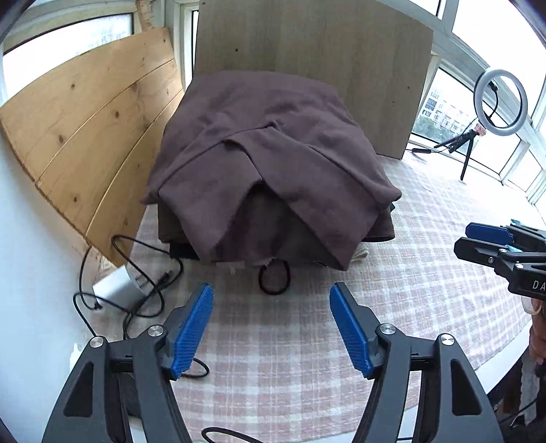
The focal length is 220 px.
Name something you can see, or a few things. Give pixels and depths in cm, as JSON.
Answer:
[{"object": "brown garment", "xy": [268, 158], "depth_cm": 17.6}]

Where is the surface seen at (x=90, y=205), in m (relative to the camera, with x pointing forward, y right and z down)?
(0.186, -0.208, -0.020)

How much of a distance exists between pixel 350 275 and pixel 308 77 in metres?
0.368

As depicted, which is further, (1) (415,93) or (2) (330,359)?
(1) (415,93)

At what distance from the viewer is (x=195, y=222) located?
15.3 centimetres

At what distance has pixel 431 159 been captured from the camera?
592 mm

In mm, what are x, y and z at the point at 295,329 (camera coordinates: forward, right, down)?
(236, 27, 128)

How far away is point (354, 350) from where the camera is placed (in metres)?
0.069

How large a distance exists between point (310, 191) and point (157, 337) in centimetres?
14.4

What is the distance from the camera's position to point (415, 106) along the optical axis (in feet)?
1.304

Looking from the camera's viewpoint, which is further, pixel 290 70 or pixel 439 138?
pixel 439 138

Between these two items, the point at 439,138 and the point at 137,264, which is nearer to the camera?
the point at 137,264

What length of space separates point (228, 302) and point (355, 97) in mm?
451

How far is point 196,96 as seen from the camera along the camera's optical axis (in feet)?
0.734

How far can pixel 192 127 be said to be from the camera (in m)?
0.192

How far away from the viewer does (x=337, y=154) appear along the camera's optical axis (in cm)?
19.5

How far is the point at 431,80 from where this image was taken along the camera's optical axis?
1.338 ft
